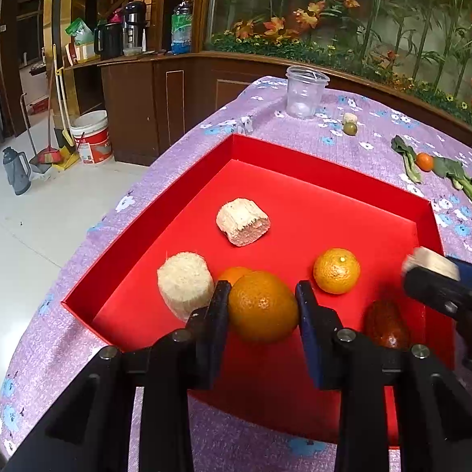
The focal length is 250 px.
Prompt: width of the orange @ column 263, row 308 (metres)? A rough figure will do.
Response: 0.03 m

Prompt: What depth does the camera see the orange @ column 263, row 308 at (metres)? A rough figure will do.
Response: Its depth is about 0.10 m.

